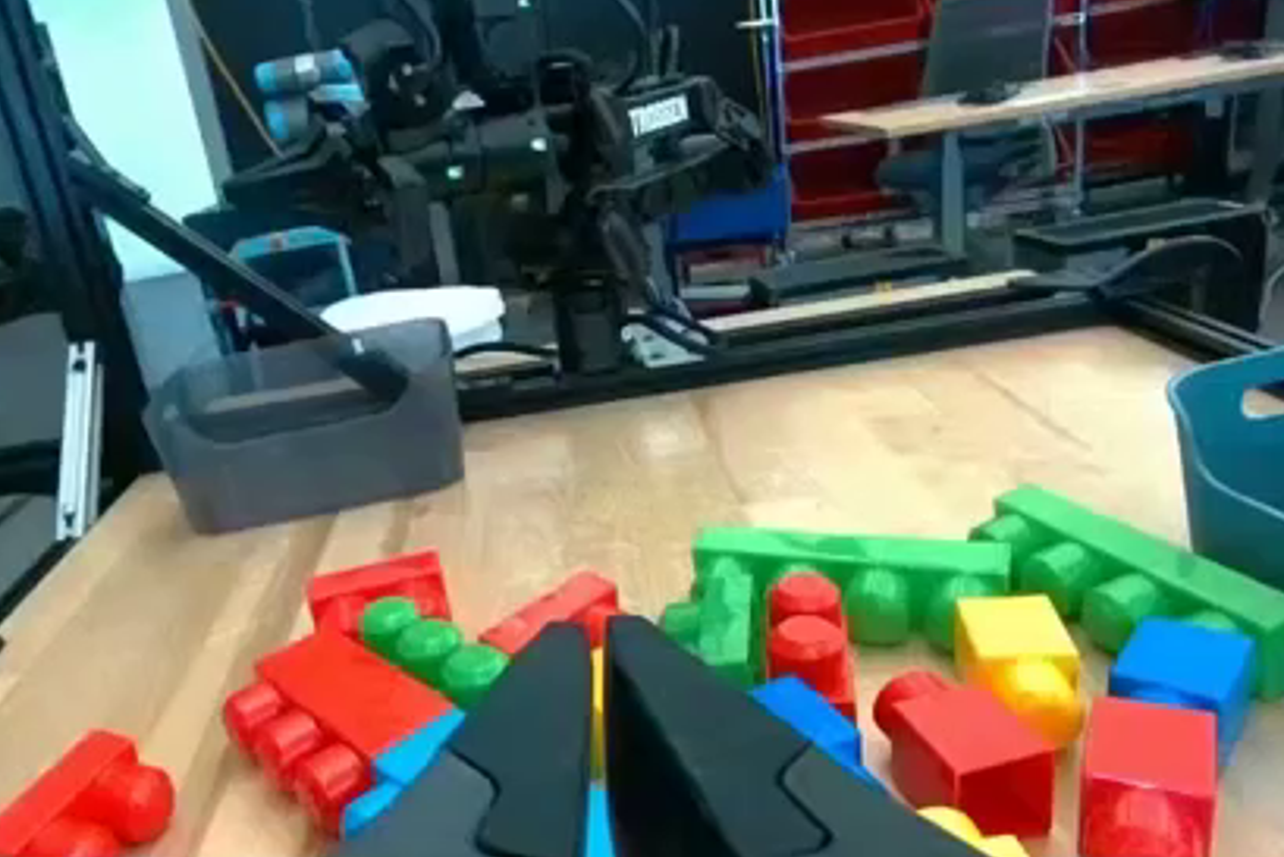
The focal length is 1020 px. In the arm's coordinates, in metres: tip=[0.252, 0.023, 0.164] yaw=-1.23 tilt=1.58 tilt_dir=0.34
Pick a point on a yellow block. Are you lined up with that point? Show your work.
Yellow block: at (1015, 648)
Where the gripper would land, going straight down: below the picture
Offset right in the picture ~ 0.134 m
Offset up in the picture ~ 0.203 m
Picture right, in the arm's axes = (cos(yaw), sin(yaw)) = (cos(-1.23), sin(-1.23)) = (0.334, -0.942)
Picture up, in the arm's axes = (-sin(yaw), cos(yaw)) = (0.942, 0.334)
Move = offset right * picture right + offset up * picture up = 0.134 * (0.334, -0.942) + 0.203 * (0.942, 0.334) = (0.236, -0.058) m
Target = tip + move = (0.252, 0.023) + (0.236, -0.058) = (0.488, -0.035) m
Length of the move = sqrt(0.236**2 + (-0.058)**2) = 0.243 m
Lined up (within 0.02 m)? 0.243 >= 0.02, so no
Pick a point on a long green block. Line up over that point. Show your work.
Long green block: at (1122, 576)
Where the gripper would land, going straight down: below the picture
Offset right in the picture ~ 0.193 m
Offset up in the picture ~ 0.242 m
Picture right, in the arm's axes = (cos(yaw), sin(yaw)) = (cos(-1.23), sin(-1.23)) = (0.334, -0.942)
Picture up, in the arm's axes = (-sin(yaw), cos(yaw)) = (0.942, 0.334)
Move = offset right * picture right + offset up * picture up = 0.193 * (0.334, -0.942) + 0.242 * (0.942, 0.334) = (0.292, -0.101) m
Target = tip + move = (0.252, 0.023) + (0.292, -0.101) = (0.544, -0.078) m
Length of the move = sqrt(0.292**2 + (-0.101)**2) = 0.309 m
Already lined up (within 0.02 m)? 0.309 >= 0.02, so no
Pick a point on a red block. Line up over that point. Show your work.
Red block: at (1150, 745)
Where the gripper would land, going straight down: below the picture
Offset right in the picture ~ 0.146 m
Offset up in the picture ~ 0.146 m
Picture right, in the arm's axes = (cos(yaw), sin(yaw)) = (cos(-1.23), sin(-1.23)) = (0.334, -0.942)
Picture up, in the arm's axes = (-sin(yaw), cos(yaw)) = (0.942, 0.334)
Move = offset right * picture right + offset up * picture up = 0.146 * (0.334, -0.942) + 0.146 * (0.942, 0.334) = (0.186, -0.089) m
Target = tip + move = (0.252, 0.023) + (0.186, -0.089) = (0.438, -0.066) m
Length of the move = sqrt(0.186**2 + (-0.089)**2) = 0.206 m
Already lined up (within 0.02 m)? 0.206 >= 0.02, so no
